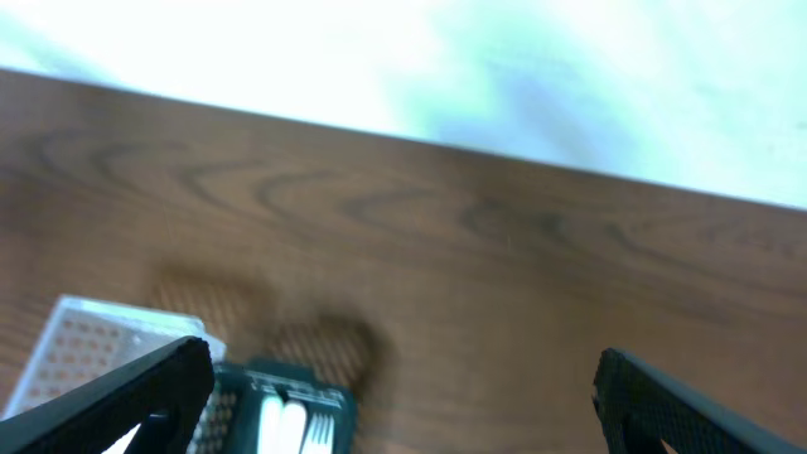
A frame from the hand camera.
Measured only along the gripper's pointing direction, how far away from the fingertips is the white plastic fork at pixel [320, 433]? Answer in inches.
7.5 in.
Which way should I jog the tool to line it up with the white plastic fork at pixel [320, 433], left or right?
Left.
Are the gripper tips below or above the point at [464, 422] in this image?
Above.
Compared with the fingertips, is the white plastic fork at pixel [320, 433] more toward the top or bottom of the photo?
Bottom.
